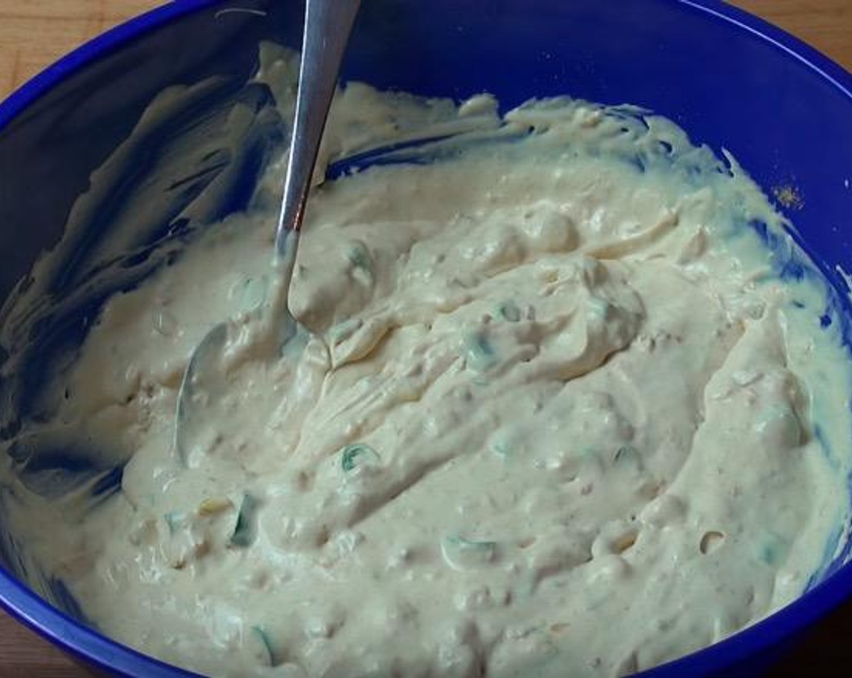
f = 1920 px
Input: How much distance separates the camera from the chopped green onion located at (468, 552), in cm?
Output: 49.3 cm
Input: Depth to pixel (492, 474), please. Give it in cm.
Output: 51.3 cm
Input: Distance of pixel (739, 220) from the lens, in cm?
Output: 56.2 cm
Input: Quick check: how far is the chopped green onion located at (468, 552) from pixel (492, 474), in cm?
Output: 2.9 cm
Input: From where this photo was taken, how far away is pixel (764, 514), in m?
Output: 0.496 m
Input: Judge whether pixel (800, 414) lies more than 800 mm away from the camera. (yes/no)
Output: No
